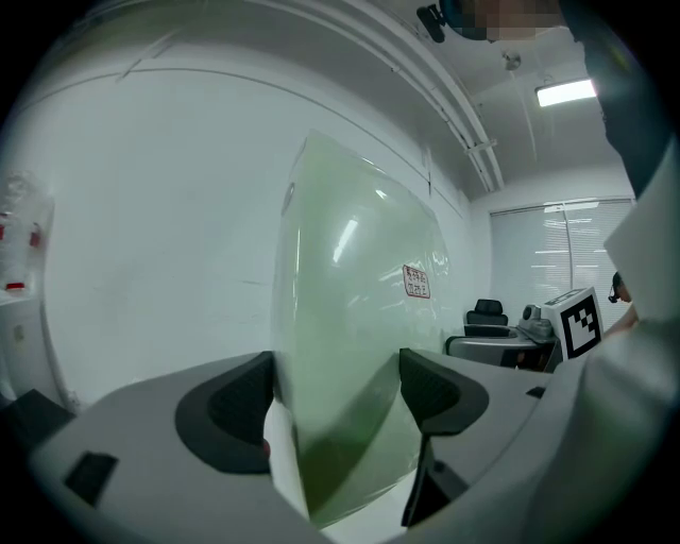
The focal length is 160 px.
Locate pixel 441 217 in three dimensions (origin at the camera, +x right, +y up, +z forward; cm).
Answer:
(100.7, 55.2, 139.4)

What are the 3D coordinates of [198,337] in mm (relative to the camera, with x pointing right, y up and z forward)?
(-536, -245, 463)

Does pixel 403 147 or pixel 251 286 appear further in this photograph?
pixel 403 147

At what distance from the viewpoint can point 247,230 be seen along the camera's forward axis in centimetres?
56.6

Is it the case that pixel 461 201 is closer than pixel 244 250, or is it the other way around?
pixel 244 250

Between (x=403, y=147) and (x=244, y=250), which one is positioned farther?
(x=403, y=147)

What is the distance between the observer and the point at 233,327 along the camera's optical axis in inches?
21.14

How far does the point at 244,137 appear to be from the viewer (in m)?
0.528

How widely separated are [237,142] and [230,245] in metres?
0.469

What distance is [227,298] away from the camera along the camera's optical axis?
531mm

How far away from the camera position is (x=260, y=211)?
59.1 cm

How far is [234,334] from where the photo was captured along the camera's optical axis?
0.538 m

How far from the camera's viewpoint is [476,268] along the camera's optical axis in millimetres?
1963

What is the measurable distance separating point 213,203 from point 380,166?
100.2 centimetres

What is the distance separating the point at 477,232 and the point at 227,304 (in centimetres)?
299.2

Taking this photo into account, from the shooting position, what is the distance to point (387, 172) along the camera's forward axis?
3.230 feet

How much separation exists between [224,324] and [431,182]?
6.252 feet

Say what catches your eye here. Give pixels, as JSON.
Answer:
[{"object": "folder", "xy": [356, 307]}]
